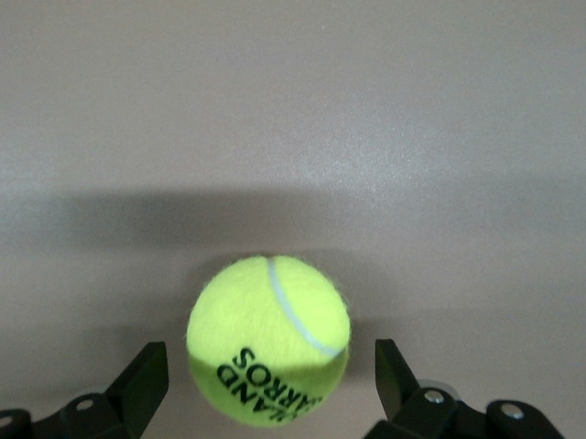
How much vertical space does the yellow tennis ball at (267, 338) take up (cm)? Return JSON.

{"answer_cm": 5.6}

